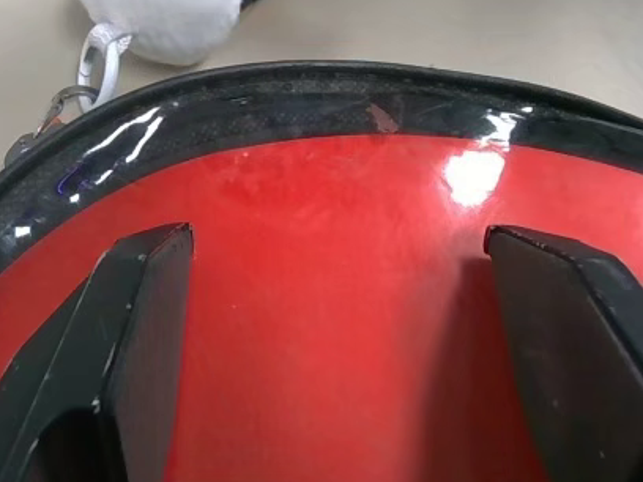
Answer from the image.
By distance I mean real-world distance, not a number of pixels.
### Between the spot at (x=101, y=268) and the spot at (x=596, y=344), how far is it?
I'd say 0.059 m.

### How far from the camera would you say the spot at (x=596, y=344) is?
The camera is 0.072 m from the spot at (x=596, y=344).

### How far is it from the spot at (x=594, y=307) over to the spot at (x=479, y=115)?
Close to 0.061 m.

### Find which of the spot at (x=101, y=268) and the spot at (x=11, y=233) lies farther from the camera.
The more distant is the spot at (x=11, y=233).

### How far does the camera sit from the spot at (x=24, y=178)?
Depth: 0.113 m.

### In the actual world, the spot at (x=24, y=178) is how far from the spot at (x=11, y=233)?
Estimated: 0.012 m.

